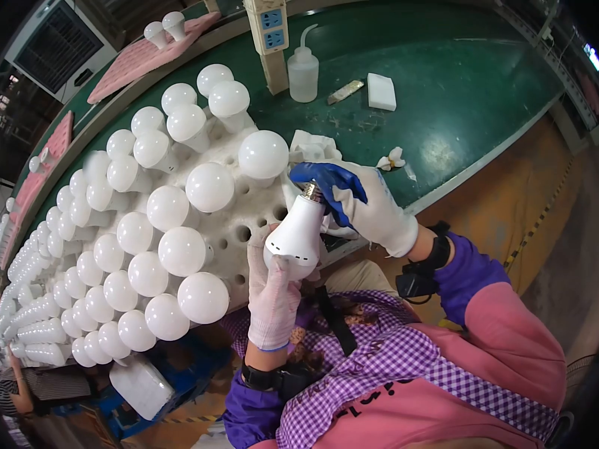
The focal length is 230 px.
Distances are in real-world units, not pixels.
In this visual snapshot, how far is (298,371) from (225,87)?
0.42 m

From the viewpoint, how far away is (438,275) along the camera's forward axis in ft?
0.90

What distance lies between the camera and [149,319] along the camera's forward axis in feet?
0.77

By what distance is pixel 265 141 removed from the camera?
27.6 centimetres

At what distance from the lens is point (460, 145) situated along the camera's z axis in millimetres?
425

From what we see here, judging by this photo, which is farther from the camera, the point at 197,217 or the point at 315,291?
the point at 315,291

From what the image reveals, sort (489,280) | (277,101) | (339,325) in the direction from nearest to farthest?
(489,280) < (339,325) < (277,101)

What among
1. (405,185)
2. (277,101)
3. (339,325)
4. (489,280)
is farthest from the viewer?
(277,101)

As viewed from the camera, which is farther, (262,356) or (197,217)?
(197,217)

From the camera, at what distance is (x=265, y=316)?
0.24m

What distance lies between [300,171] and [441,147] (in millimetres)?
384

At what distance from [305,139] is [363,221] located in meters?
0.27

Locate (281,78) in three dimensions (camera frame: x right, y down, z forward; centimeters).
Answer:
(-3.4, -30.8, 41.3)

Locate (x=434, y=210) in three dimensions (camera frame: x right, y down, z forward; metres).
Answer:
(0.841, -0.084, 1.250)

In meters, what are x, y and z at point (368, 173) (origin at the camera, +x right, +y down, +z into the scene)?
(0.072, -0.052, 0.225)

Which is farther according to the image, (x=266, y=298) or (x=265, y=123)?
(x=265, y=123)

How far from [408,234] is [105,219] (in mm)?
547

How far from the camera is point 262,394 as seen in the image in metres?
0.25

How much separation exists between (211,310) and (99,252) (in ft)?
0.69

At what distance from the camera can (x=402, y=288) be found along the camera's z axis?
265mm

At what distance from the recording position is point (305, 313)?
16.32 inches

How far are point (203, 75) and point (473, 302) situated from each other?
21.27 inches

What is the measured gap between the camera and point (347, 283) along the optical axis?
483mm
